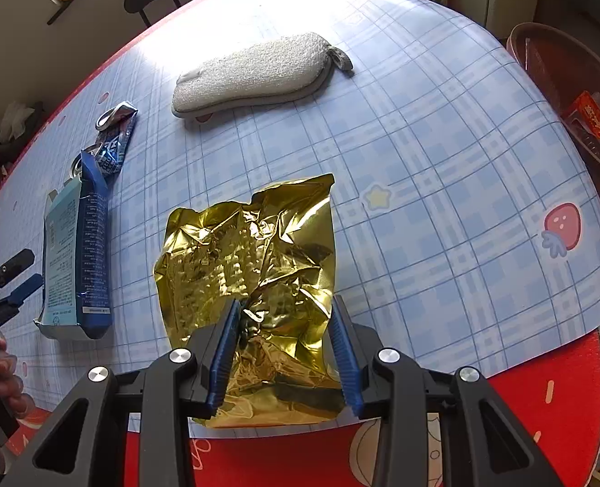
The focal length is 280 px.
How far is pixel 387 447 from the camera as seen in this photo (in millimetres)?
49

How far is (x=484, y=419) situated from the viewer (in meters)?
0.05

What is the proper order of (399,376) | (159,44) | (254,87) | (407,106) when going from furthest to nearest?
(159,44) > (254,87) > (407,106) > (399,376)

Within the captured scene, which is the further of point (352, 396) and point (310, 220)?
point (310, 220)

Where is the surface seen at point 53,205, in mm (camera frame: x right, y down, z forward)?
(-276, -39, 223)

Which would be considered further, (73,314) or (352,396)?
(73,314)

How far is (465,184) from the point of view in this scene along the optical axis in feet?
0.47

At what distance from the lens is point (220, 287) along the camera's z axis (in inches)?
5.14

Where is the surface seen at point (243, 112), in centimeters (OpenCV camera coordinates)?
(-4.7, -11.2, 21.8)

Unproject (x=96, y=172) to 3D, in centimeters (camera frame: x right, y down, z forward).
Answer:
(-19.5, -6.7, 21.2)

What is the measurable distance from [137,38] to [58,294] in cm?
50.2

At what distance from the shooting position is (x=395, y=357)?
0.08 metres

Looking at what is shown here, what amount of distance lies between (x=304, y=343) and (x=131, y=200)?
0.712 feet

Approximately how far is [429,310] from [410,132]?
11.3 cm

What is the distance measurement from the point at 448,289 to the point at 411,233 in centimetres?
4.0

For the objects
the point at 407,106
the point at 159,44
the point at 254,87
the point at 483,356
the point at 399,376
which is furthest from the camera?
the point at 159,44

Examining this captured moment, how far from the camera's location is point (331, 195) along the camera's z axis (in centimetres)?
17.5

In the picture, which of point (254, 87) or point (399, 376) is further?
point (254, 87)

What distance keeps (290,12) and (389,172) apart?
0.25m

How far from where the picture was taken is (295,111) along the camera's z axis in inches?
7.95

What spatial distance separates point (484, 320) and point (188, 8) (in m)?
0.60

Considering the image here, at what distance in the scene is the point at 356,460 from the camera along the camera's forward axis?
128 mm

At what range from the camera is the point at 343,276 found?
161 millimetres
